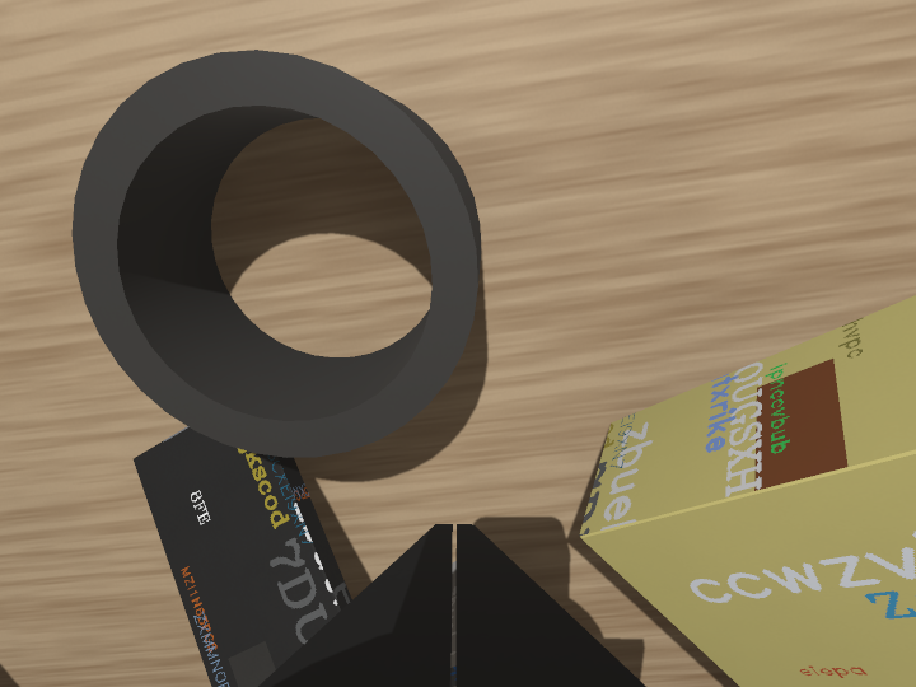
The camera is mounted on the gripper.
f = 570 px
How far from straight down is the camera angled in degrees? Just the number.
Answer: 19
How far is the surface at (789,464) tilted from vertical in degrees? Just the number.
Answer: 0
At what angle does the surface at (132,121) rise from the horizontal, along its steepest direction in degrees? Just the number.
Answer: 0
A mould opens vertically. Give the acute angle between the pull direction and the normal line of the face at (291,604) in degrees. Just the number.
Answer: 27
